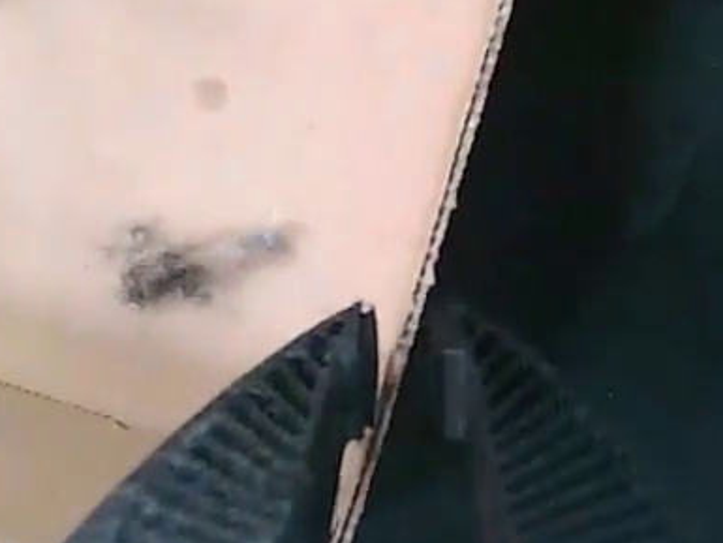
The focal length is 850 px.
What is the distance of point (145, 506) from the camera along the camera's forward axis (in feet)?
0.318

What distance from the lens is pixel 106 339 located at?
179mm

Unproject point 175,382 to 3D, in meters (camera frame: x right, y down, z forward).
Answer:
(-0.037, 0.022, 0.178)

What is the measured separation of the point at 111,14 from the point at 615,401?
125 mm

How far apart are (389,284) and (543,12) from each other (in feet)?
0.200

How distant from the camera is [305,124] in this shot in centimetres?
16.8

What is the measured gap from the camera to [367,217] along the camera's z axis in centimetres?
16.7

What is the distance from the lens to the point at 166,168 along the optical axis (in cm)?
17.4

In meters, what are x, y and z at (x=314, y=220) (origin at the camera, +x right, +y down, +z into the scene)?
(-0.009, -0.010, 0.169)

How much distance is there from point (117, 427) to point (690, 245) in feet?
0.388

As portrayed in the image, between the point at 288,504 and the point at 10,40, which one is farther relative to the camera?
the point at 10,40

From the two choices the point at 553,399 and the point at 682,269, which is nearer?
the point at 553,399

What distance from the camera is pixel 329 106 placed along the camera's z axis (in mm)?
166

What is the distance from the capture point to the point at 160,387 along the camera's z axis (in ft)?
0.585

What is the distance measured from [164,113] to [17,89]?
30mm

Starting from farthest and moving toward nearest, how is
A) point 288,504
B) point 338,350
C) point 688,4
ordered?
point 688,4 > point 338,350 > point 288,504

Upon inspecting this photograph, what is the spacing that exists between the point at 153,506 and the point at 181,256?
0.276ft

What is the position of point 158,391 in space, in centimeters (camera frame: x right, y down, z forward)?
(-4.0, 2.4, 17.8)

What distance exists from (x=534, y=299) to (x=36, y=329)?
101 mm

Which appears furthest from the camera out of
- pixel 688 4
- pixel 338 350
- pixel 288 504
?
pixel 688 4

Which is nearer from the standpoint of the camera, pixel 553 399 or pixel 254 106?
pixel 553 399

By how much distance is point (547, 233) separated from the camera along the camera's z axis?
16.5 cm

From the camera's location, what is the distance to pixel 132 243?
0.579 feet
